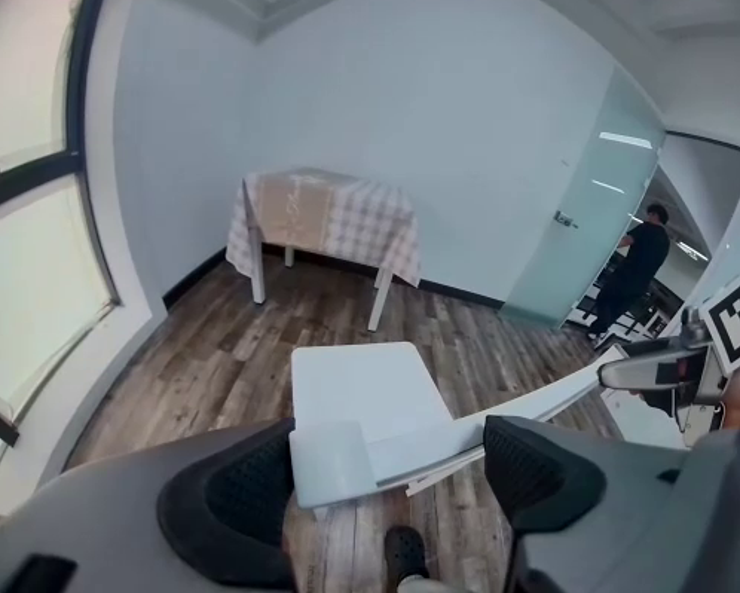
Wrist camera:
how far is the surface at (479, 133) from the surface at (318, 155) in real life
Use feet.
Best guess: 3.5ft.
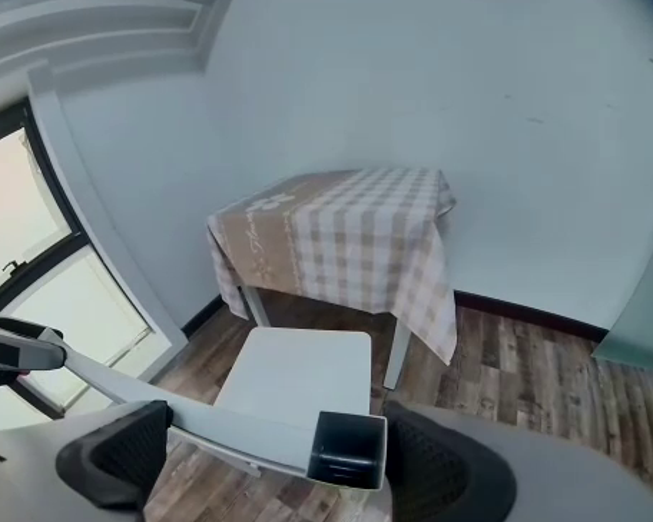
how far is the surface at (133, 202) from the surface at (199, 386) in real life
Use feet.
Best guess: 3.4ft.
